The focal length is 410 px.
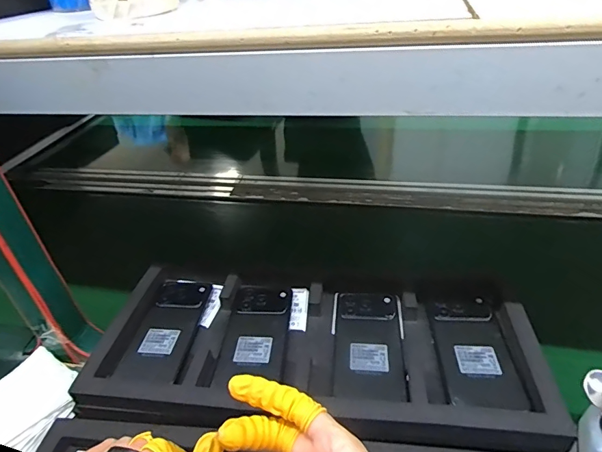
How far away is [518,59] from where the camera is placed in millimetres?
277

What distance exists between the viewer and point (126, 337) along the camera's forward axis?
1.599 feet

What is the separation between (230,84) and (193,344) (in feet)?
1.006

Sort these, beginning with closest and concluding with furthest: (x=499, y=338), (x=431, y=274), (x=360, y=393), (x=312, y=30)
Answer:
(x=312, y=30) → (x=360, y=393) → (x=499, y=338) → (x=431, y=274)

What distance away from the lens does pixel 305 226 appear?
87.8 centimetres

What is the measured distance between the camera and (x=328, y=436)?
0.232m

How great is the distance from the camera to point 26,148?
1.110 metres

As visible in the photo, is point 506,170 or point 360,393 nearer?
point 360,393

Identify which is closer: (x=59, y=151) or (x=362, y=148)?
(x=59, y=151)

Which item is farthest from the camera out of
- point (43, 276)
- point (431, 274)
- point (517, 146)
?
point (517, 146)

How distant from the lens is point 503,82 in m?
0.286

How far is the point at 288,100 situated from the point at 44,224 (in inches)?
39.15

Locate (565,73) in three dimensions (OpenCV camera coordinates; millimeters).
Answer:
(175, -101, 276)

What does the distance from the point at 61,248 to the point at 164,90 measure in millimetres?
974

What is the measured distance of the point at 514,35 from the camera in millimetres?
270

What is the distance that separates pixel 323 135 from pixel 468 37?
3.696ft

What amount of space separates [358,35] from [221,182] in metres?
0.704

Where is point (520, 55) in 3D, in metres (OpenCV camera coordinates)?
(0.145, -0.113, 0.276)

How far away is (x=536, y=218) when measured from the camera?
81.1cm

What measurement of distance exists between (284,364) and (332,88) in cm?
29.6

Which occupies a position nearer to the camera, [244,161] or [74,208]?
[74,208]

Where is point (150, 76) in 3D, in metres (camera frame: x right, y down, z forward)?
(-0.126, -0.125, 0.343)

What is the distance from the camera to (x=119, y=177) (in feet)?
3.339
